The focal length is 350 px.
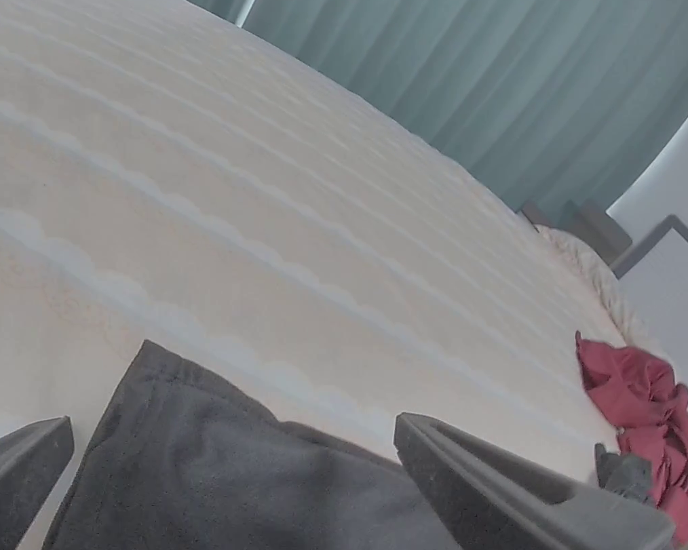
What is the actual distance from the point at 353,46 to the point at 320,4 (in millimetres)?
184

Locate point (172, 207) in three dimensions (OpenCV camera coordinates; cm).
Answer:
(-9.6, -3.9, 18.2)

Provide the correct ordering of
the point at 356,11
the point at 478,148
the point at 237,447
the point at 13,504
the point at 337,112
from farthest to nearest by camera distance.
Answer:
the point at 478,148 → the point at 356,11 → the point at 337,112 → the point at 237,447 → the point at 13,504

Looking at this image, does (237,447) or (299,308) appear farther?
(299,308)

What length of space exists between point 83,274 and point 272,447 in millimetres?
105

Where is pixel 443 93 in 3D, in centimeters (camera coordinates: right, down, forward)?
(39.8, -65.0, 124.0)

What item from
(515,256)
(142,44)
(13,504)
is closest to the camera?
(13,504)

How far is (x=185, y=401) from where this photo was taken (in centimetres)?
11.1

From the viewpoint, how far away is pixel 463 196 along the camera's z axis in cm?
75.6

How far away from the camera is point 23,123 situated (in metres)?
0.141

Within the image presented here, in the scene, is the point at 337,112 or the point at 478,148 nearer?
the point at 337,112

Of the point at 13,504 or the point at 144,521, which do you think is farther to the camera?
the point at 144,521

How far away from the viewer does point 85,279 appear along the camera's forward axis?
11.9cm

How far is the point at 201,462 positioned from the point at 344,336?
4.56 inches

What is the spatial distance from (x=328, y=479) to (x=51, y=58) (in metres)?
0.367

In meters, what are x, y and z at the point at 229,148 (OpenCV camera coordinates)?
(-0.091, -0.105, 0.270)

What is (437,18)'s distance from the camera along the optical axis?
3.504 ft

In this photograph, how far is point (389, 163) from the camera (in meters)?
0.549

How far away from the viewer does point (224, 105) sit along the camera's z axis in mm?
327

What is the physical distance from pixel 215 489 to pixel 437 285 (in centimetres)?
27.4

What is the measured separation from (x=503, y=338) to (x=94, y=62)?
48.5cm

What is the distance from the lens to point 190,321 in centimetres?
14.3

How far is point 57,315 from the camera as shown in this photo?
0.102m
